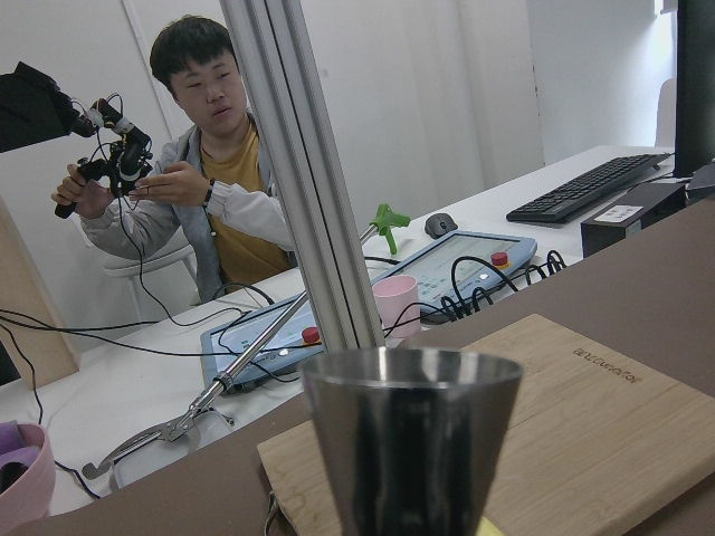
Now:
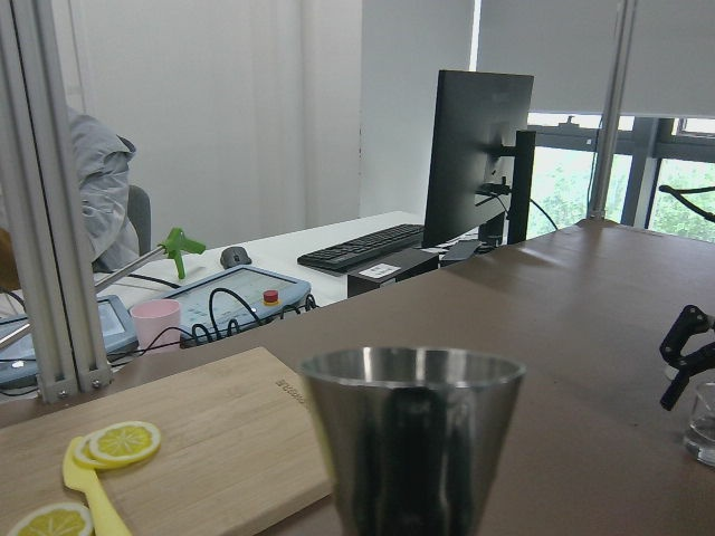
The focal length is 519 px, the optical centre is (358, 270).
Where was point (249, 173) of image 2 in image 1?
[417, 139]
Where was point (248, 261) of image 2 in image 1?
[455, 227]
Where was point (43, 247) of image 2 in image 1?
[321, 238]
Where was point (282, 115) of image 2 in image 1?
[444, 71]
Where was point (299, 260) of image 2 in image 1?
[510, 217]
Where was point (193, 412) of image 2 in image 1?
hidden
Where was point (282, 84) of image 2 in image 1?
[439, 38]
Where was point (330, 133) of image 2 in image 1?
[498, 78]
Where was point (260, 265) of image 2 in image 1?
[469, 228]
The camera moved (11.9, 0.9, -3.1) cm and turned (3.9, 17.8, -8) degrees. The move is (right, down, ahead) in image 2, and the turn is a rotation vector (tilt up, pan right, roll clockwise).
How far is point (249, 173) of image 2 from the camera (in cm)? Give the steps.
In image 1: (417, 139)
Lens distortion: small
Without the rotation = (417, 139) rotated by (-3.9, -17.8, 8) degrees = (270, 173)
Disparity in x = 270 - 249 = 21 px
Pixels from centre = 270 - 358 = -88 px
Depth = (focal length · move right - pixels from centre · move ahead) / disparity = (519 · 11.9 - (-88) · (-3.1)) / 21 = (6176.1 - 272.8) / 21 = 5903.3 / 21 = 281.1 cm
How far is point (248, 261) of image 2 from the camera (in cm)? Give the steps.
In image 1: (455, 227)
Lens distortion: small
Without the rotation = (455, 227) rotated by (-3.9, -17.8, 8) degrees = (295, 265)
Disparity in x = 295 - 248 = 47 px
Pixels from centre = 295 - 358 = -63 px
Depth = (focal length · move right - pixels from centre · move ahead) / disparity = (519 · 11.9 - (-63) · (-3.1)) / 47 = (6176.1 - 195.3) / 47 = 5980.8 / 47 = 127.3 cm
